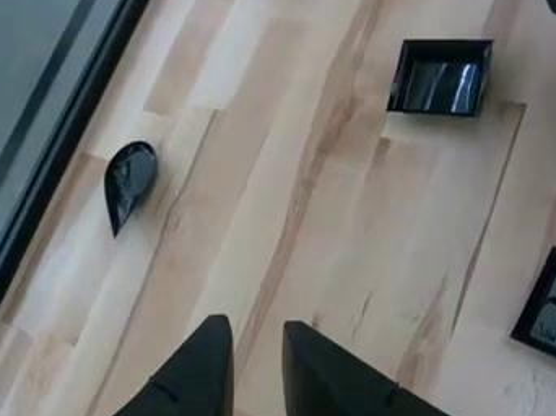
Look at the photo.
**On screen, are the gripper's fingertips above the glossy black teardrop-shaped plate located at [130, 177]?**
No.

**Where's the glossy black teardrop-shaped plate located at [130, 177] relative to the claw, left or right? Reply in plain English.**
Hmm, left.

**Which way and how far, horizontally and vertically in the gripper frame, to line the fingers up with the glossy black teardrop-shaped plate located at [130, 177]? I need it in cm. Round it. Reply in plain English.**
Move the gripper 8 centimetres left and 4 centimetres down.

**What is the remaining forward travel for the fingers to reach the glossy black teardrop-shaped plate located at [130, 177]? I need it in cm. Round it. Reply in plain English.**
35 centimetres ahead.

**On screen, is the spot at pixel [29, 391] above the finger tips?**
No.

